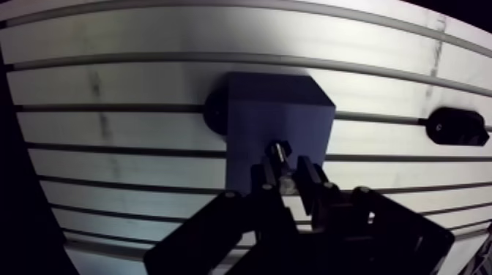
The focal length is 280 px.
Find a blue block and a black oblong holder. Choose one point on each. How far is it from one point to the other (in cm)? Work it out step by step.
Blue block: at (274, 117), depth ≈ 18.8 cm
Black oblong holder: at (457, 126), depth ≈ 25.0 cm
Difference in the image plane ≈ 23.1 cm
Depth difference = 25.0 − 18.8 = 6.2 cm
Distance = √(difference in the image plane² + depth difference²) = √(23.1² + 6.2²) = 23.9 cm
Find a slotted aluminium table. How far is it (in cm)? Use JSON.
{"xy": [132, 81], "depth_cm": 24.6}
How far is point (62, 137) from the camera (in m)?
0.275
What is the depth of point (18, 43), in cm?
21.7
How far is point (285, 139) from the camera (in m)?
0.196
